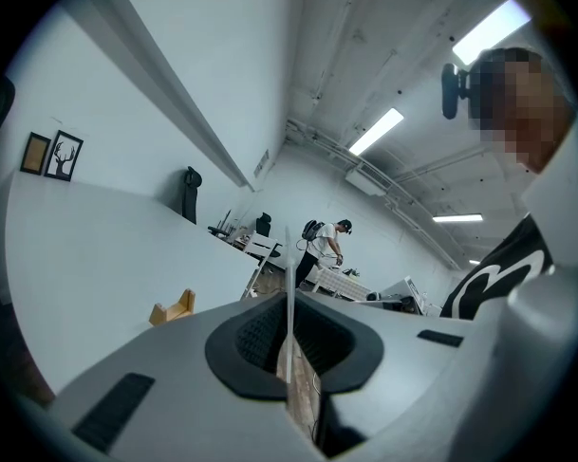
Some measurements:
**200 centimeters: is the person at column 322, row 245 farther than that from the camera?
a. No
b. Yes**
b

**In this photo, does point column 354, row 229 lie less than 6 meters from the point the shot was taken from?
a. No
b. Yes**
b

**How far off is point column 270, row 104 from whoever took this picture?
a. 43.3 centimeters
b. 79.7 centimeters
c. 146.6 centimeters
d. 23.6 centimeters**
c

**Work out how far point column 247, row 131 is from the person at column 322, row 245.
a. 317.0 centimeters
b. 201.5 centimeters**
b

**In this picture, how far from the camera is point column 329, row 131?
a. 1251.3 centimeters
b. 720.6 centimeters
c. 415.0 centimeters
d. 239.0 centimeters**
d

